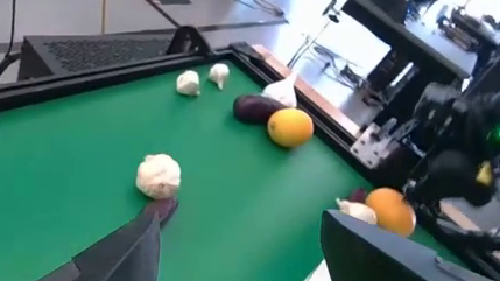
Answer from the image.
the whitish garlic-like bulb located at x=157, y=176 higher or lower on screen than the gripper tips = higher
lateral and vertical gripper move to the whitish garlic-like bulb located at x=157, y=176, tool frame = 56 millimetres to the left; 82 millimetres down
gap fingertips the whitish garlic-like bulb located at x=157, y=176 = 271 millimetres
